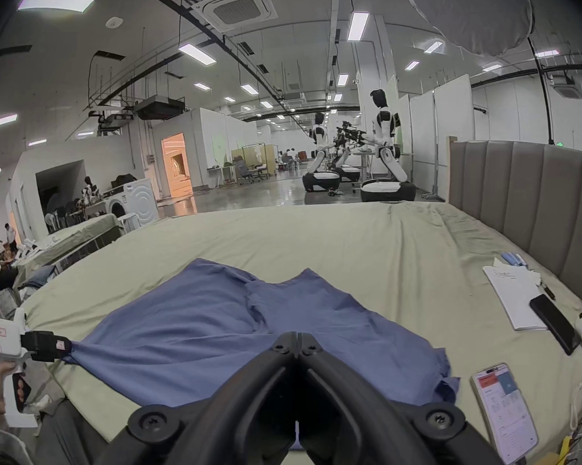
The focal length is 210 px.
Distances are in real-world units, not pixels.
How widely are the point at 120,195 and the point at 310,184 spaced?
10.575ft

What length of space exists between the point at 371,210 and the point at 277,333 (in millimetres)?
772

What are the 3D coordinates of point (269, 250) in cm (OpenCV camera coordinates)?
(-6.5, 5.2, 61.4)

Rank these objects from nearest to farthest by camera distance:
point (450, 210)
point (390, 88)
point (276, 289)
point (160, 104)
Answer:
point (276, 289) < point (450, 210) < point (390, 88) < point (160, 104)

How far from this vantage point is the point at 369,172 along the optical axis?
469.9 centimetres

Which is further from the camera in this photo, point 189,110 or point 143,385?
point 189,110

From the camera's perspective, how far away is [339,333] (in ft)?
0.927

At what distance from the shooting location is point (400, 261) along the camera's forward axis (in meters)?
0.466

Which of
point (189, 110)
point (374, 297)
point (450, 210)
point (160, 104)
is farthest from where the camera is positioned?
point (189, 110)

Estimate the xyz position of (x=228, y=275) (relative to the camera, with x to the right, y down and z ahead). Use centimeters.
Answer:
(-15.0, 10.2, 47.6)

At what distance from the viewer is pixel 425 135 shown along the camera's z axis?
2887 millimetres

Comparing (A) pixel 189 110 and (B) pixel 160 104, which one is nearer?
(B) pixel 160 104

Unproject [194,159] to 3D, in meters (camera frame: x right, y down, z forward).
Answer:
(-3.537, -2.722, 6.867)

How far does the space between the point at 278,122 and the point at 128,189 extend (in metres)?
6.617

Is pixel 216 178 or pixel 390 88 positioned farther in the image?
pixel 216 178

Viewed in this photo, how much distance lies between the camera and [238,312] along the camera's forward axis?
35.9 centimetres

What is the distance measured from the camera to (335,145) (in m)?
3.673

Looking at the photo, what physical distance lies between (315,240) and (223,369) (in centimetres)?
47.4

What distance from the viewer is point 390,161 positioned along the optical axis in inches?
92.03

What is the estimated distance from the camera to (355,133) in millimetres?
2181

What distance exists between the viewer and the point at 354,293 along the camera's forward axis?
0.385m

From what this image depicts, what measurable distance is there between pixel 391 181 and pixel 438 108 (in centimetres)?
156.8

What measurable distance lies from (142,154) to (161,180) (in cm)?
133.4
